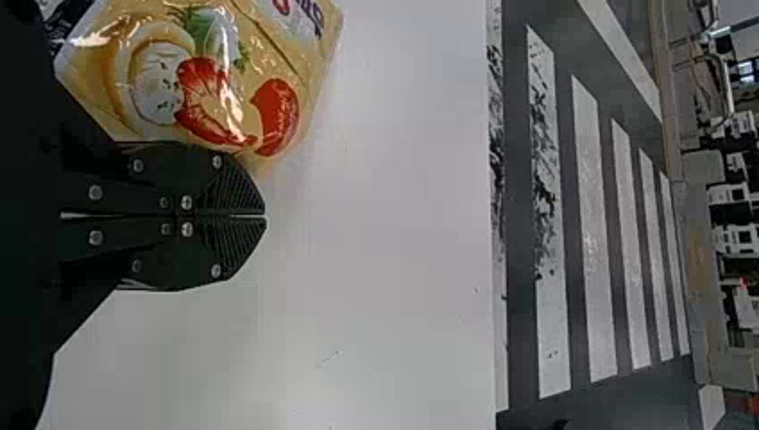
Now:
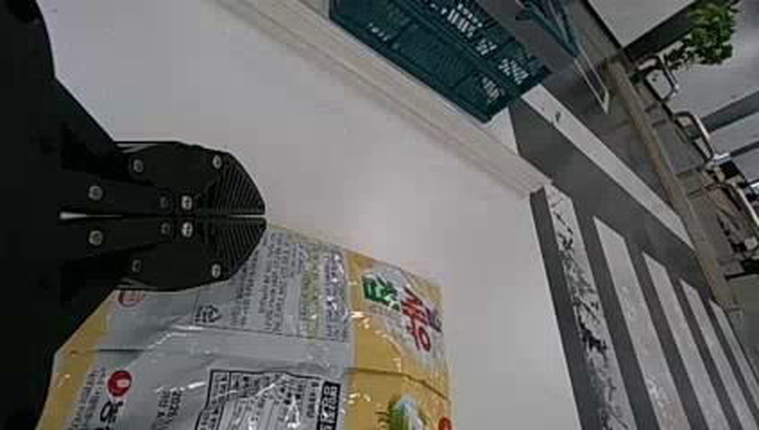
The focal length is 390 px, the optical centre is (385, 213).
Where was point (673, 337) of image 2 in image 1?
[618, 199]
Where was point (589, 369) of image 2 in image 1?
[534, 217]
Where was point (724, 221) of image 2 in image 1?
[699, 98]
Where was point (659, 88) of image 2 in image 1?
out of view
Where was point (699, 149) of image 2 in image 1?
[700, 17]
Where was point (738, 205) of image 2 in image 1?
[719, 84]
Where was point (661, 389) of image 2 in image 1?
[594, 239]
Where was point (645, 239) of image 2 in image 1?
[618, 107]
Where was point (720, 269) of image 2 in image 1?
[679, 143]
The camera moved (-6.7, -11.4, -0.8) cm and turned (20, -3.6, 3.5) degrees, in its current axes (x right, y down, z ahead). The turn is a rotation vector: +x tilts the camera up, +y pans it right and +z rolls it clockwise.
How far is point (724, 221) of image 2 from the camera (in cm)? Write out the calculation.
In image 1: (699, 98)
Lens distortion: small
Without the rotation = (699, 98) rotated by (-20, 3.6, -3.5) degrees = (721, 215)
Shift in y = 215 − 221 = -6 px, too small to triangulate
Depth by eye ≈ 697.7 cm
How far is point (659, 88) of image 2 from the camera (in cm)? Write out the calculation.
In image 1: out of view, so can't triangulate
Depth by eye ≈ 776.1 cm
